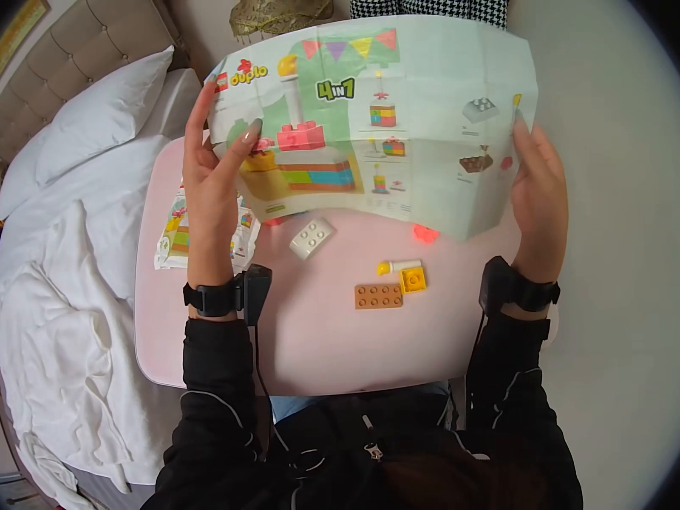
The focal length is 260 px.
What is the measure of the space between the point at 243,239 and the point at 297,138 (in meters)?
0.18

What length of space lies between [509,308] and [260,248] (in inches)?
13.34

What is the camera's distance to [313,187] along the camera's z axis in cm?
26.4

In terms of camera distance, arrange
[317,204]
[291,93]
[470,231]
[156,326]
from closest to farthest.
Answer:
[291,93]
[470,231]
[317,204]
[156,326]

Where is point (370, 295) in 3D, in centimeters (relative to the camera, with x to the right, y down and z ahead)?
(4.1, 5.3, 34.6)

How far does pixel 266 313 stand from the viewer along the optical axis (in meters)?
0.35

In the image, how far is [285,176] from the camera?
0.830 feet

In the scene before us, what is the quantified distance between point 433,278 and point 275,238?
23.6cm

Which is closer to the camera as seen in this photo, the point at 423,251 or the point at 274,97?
the point at 274,97

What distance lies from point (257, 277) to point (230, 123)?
6.25 inches

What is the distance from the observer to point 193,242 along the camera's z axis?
21.7cm

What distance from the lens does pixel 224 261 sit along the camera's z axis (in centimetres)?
25.0

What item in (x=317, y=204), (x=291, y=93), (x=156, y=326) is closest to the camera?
(x=291, y=93)

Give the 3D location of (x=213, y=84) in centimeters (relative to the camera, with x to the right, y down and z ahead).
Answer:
(-11.1, -15.5, 17.7)

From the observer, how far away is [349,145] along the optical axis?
0.20 meters

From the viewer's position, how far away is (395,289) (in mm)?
348

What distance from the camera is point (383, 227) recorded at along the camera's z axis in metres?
0.38

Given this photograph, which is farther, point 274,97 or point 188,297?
point 188,297

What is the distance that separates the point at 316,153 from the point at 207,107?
111 millimetres

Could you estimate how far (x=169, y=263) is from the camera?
1.049ft

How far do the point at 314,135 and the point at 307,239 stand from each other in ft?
0.58

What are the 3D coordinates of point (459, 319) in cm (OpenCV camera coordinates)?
(17.3, 9.1, 34.0)
